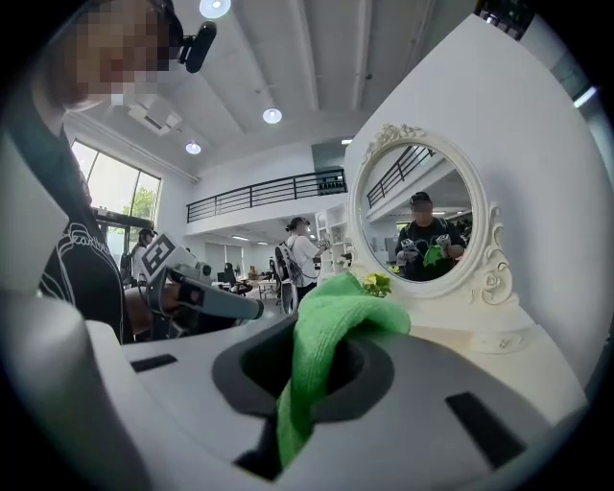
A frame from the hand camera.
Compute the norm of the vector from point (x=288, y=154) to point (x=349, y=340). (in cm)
530.5 cm
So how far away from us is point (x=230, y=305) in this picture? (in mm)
Approximately 148 mm.
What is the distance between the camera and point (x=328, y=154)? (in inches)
Its depth is about 171.8 in.
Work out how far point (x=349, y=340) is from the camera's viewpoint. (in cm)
Close to 6.9 cm.
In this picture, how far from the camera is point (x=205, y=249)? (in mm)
It's roughly 4937 mm from the lens.
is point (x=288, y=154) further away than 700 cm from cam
no
